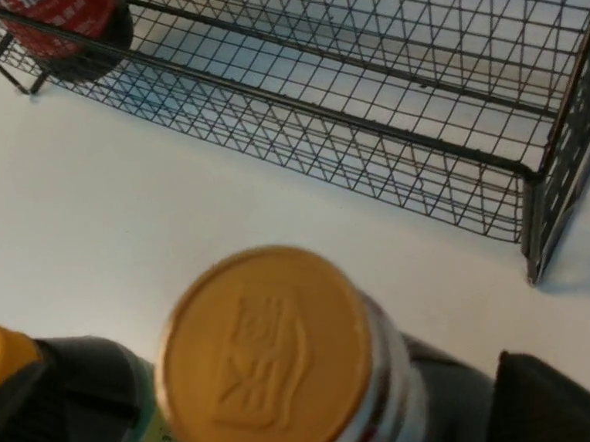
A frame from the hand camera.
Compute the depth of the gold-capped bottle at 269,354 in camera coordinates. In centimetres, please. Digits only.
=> 10.0
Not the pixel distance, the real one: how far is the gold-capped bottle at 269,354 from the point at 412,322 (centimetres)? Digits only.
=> 26.9
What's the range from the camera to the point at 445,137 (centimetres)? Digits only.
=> 39.5
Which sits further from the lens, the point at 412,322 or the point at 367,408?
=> point at 412,322
